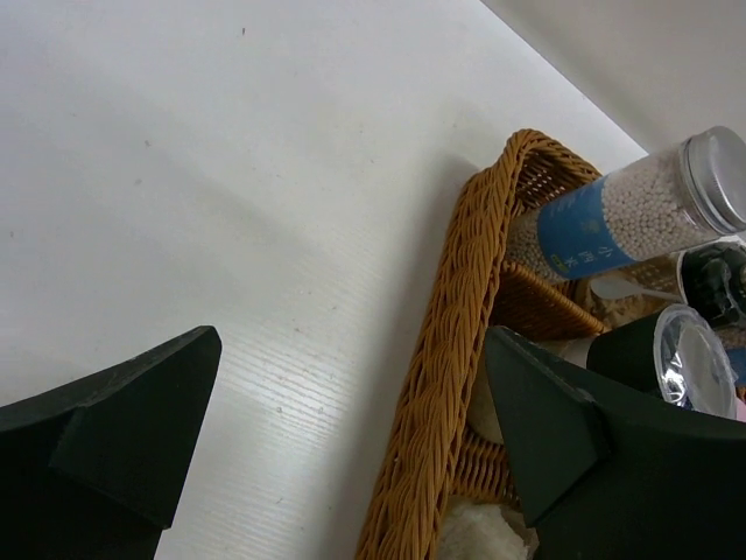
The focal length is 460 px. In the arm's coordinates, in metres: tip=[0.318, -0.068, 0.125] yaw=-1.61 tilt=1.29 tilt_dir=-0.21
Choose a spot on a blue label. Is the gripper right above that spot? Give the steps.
Blue label: at (578, 245)
Where the gripper would land: (247, 384)
Error right in the image ≈ 0.182 m
Error up in the image ≈ 0.089 m
Image right, in the arm's axes = (cos(yaw), sin(yaw)) = (cos(-1.61), sin(-1.61)) = (-0.039, -0.999)
Image up, in the arm's axes = (-sin(yaw), cos(yaw)) = (0.999, -0.039)
Move = error right × image right + error up × image up = 0.182 × (-0.039, -0.999) + 0.089 × (0.999, -0.039) = (0.082, -0.185) m
New position = tip + move = (0.318, -0.068) + (0.082, -0.185) = (0.400, -0.253) m
Length of the move = √(0.082² + (-0.185)²) = 0.202 m
Lined up (within 0.02 m)? 0.202 ≥ 0.02, so no
